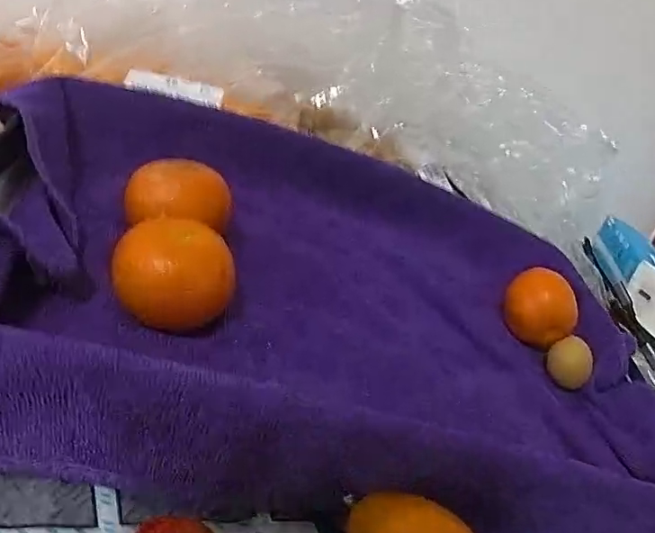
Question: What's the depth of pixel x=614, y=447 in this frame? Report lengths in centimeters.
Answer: 25.0 centimetres

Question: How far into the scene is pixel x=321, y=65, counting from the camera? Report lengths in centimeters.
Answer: 37.7 centimetres

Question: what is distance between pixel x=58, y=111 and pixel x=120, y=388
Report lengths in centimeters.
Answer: 17.8 centimetres

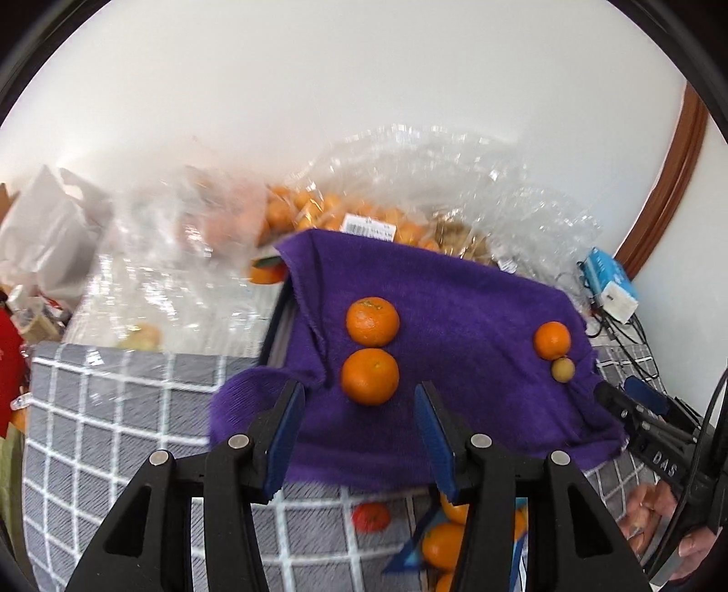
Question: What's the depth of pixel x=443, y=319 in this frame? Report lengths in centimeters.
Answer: 25.9 centimetres

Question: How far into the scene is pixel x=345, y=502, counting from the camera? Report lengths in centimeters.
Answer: 14.9 centimetres

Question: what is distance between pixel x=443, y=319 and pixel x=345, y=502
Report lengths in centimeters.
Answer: 18.3 centimetres

